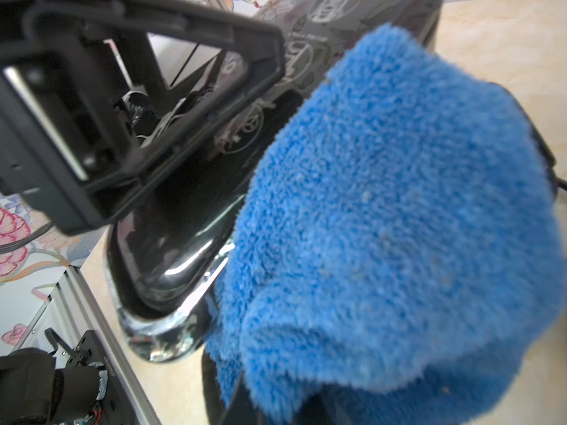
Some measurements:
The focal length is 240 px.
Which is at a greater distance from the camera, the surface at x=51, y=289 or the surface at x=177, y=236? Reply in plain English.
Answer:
The surface at x=51, y=289 is deeper.
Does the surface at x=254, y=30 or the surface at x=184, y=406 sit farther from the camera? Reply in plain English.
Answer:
That's the surface at x=184, y=406.
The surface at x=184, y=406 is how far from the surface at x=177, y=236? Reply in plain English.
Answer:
Roughly 33 cm in a straight line.
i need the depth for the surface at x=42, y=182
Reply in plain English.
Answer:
Maybe 6 cm.
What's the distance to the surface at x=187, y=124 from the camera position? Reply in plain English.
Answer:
The surface at x=187, y=124 sits about 8 cm away.
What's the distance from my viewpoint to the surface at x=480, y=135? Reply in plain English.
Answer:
I'd say 5 cm.
